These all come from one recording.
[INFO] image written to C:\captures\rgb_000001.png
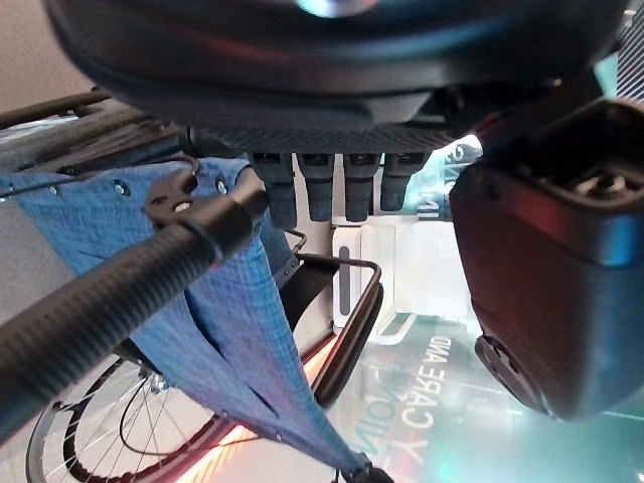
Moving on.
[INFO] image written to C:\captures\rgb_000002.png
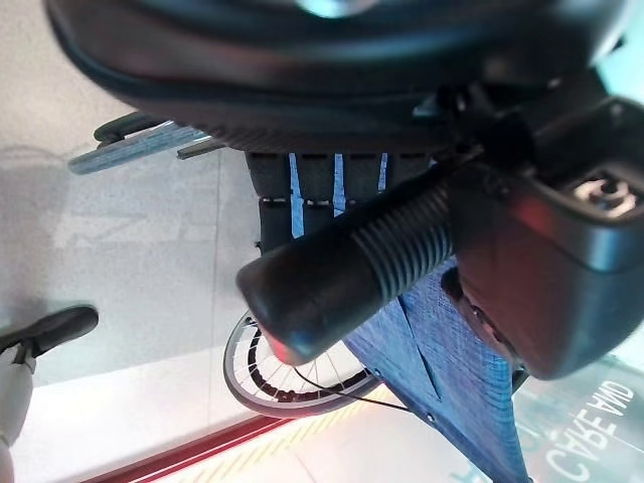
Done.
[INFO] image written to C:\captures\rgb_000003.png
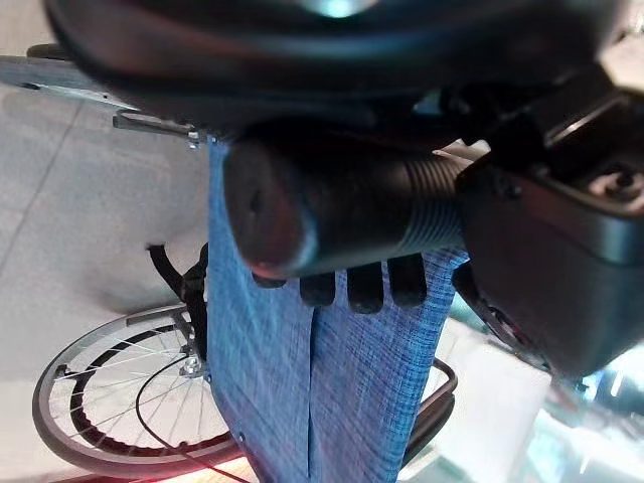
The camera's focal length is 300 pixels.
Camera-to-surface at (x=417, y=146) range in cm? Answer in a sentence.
The surface at (x=417, y=146) sits 7.7 cm from the camera.
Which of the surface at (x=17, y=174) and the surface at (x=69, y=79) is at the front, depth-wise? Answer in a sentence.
Depth-wise, of the surface at (x=17, y=174) and the surface at (x=69, y=79), the nearer is the surface at (x=69, y=79).
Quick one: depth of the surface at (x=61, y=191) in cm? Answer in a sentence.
Measured from the camera, the surface at (x=61, y=191) is 60.1 cm away.
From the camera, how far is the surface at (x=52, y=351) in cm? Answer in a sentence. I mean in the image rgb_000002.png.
The camera is separated from the surface at (x=52, y=351) by 64.2 cm.
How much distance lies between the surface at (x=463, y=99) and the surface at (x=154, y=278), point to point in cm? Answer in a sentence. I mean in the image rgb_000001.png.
From the surface at (x=463, y=99) to the surface at (x=154, y=278) it is 11.8 cm.
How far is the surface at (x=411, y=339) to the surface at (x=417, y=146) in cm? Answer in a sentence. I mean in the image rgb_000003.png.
The direct distance between the surface at (x=411, y=339) and the surface at (x=417, y=146) works out to 15.2 cm.
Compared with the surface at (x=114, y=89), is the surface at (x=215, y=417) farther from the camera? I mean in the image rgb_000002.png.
Yes.
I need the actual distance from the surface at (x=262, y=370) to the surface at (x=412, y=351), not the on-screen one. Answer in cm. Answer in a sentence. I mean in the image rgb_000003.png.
The straight-line distance between the surface at (x=262, y=370) and the surface at (x=412, y=351) is 22.3 cm.
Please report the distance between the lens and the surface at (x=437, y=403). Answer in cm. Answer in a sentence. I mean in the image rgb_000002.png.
The surface at (x=437, y=403) sits 38.2 cm from the camera.
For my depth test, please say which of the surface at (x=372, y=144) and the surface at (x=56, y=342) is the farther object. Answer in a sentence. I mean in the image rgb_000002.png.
Depth comparison of the surface at (x=372, y=144) and the surface at (x=56, y=342): the farther is the surface at (x=56, y=342).
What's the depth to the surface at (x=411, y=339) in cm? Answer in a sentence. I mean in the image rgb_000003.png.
Measured from the camera, the surface at (x=411, y=339) is 20.0 cm away.
